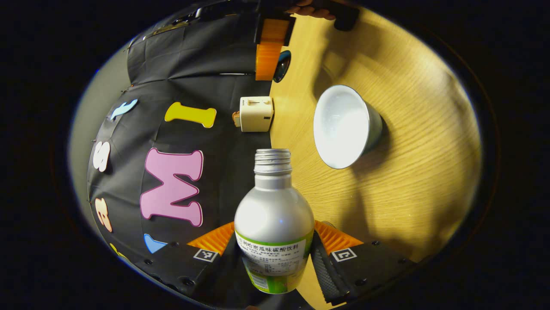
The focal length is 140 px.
Camera-to-point at (173,94) range, in inches? Round it. Leave out the unit. Answer: 21
For the point at (172,91) and the point at (307,248), whose distance to the camera is larger? Answer: point at (172,91)
The point at (230,258) vs the point at (218,215): is the first one nearer the camera? (Y/N) Answer: Y
I'd like the distance from the camera to the point at (268,211). I need it in inches. Round it. Leave out the unit. Answer: 3
Depth estimate for the point at (171,208), please. I need it in inches. Round it. Leave out the unit. Answer: 13
